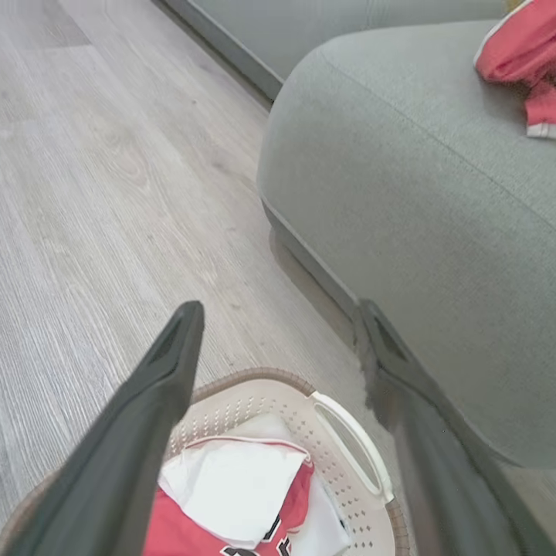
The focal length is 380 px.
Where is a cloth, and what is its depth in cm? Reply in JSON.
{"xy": [227, 479], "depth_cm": 35.6}
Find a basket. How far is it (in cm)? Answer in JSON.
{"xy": [262, 391], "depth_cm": 38.8}
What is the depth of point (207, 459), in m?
0.373
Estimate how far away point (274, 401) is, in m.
0.401
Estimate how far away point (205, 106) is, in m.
0.913
